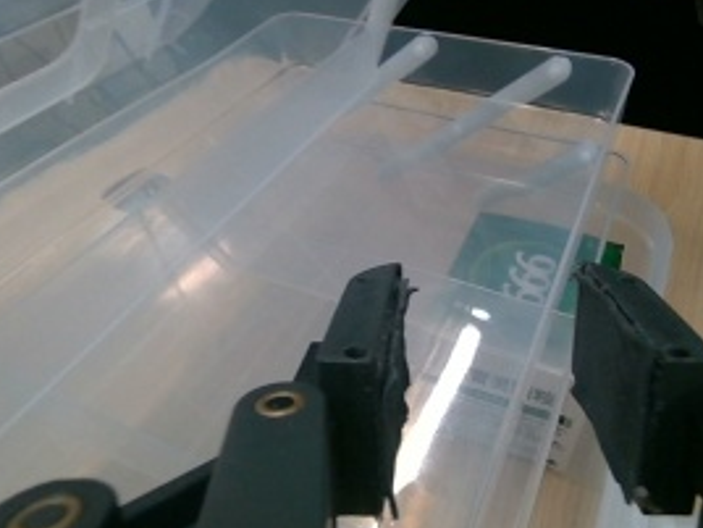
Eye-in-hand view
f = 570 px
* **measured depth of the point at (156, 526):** 0.067 meters.
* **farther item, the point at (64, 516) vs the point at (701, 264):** The point at (701, 264).
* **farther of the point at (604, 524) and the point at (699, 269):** The point at (699, 269).
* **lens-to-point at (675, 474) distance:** 0.074 meters.
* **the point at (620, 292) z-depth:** 0.090 meters.
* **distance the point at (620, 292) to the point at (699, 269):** 0.323 meters.
